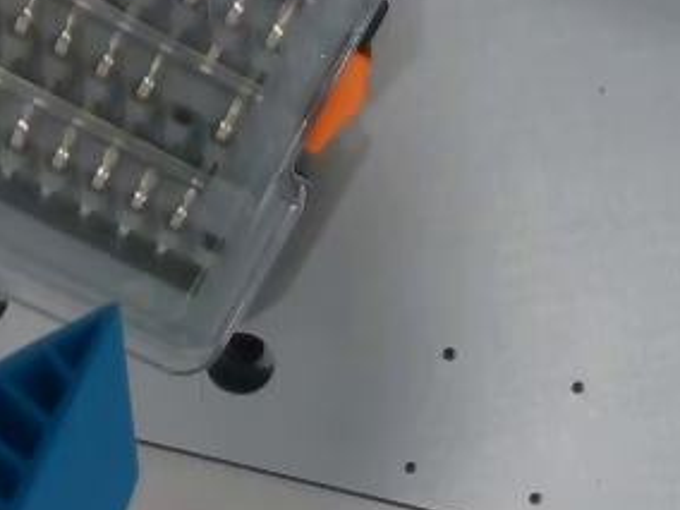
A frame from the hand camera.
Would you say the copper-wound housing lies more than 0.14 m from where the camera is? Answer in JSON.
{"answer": null}
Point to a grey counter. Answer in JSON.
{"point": [609, 185]}
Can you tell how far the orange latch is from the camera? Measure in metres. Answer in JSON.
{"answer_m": 0.337}
